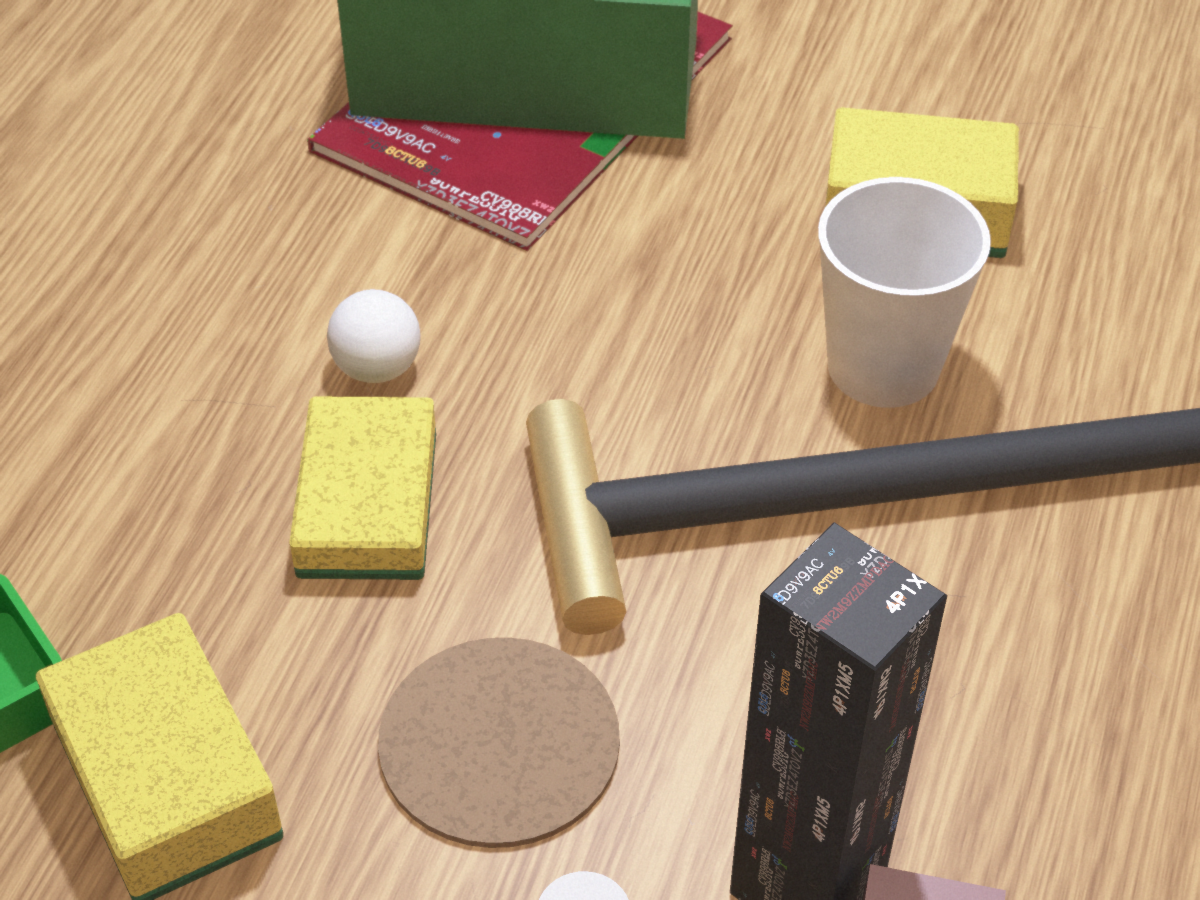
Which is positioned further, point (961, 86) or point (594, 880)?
point (961, 86)

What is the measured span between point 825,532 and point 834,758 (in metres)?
0.075

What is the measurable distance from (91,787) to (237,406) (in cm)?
23.0

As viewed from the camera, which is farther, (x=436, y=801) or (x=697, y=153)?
(x=697, y=153)

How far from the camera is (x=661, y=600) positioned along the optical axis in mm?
861

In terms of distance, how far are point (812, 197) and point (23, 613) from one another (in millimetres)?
442

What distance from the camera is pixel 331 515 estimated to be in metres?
0.859

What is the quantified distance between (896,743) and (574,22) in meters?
0.457

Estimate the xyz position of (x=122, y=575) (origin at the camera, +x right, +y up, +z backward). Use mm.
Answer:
(-205, -54, -869)

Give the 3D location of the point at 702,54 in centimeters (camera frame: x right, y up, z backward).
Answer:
(5.5, 21.2, -108.6)

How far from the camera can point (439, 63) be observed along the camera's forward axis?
40.14 inches

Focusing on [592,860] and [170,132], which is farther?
[170,132]

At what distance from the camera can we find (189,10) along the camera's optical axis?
1126 millimetres

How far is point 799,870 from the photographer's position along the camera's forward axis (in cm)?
71.9

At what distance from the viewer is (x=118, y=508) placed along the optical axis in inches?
35.17

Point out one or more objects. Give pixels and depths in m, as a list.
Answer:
- hammer (803, 486): 0.873 m
- cup (903, 252): 0.934 m

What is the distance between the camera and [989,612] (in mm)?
857

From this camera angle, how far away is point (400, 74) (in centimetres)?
102.7
